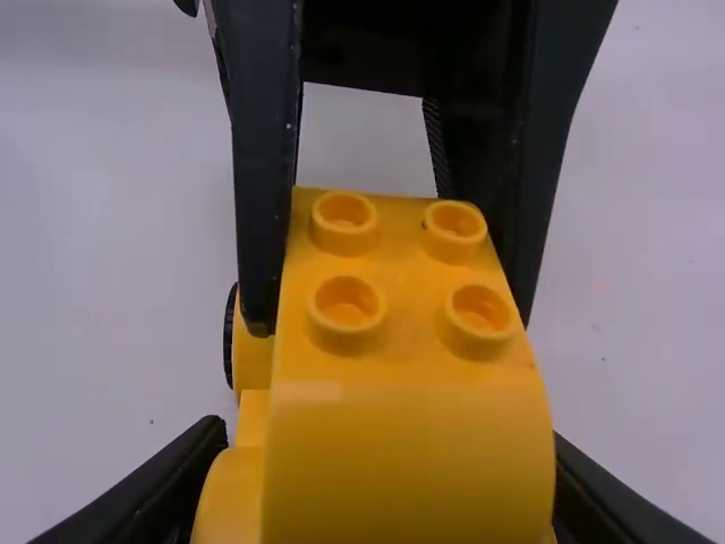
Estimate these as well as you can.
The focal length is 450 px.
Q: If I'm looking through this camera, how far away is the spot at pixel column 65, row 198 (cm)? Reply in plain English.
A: The camera sees the spot at pixel column 65, row 198 at a depth of 15.3 cm.
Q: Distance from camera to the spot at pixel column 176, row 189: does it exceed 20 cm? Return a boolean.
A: False
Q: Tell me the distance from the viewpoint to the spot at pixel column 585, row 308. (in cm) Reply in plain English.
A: Seen from the camera, the spot at pixel column 585, row 308 lies at a depth of 13.7 cm.
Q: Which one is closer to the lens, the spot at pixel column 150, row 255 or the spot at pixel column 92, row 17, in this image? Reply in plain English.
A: Weighing the spot at pixel column 150, row 255 against the spot at pixel column 92, row 17 for camera distance, the nearer is the spot at pixel column 150, row 255.
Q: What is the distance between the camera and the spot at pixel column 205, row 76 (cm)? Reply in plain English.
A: The picture puts the spot at pixel column 205, row 76 at a depth of 22.0 cm.
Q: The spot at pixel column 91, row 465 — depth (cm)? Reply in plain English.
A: Judging by eye, the spot at pixel column 91, row 465 is 9.7 cm from the camera.
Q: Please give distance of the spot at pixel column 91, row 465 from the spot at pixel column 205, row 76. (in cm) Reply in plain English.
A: distance from the spot at pixel column 91, row 465 to the spot at pixel column 205, row 76 is roughly 18.8 cm
